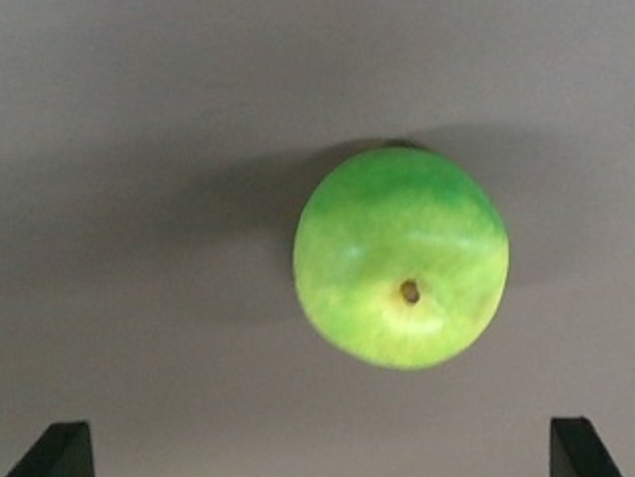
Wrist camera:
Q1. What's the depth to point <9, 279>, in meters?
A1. Point <9, 279> sits about 0.352 meters away.

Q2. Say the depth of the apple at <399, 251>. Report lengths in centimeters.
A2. I'd estimate 27.1 centimeters.

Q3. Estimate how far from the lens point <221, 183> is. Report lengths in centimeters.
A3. Depth: 32.7 centimeters.

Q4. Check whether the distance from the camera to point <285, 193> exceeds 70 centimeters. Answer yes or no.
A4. No

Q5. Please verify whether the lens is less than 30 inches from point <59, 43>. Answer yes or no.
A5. Yes

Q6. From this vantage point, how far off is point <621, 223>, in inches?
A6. Its depth is about 13.0 inches.

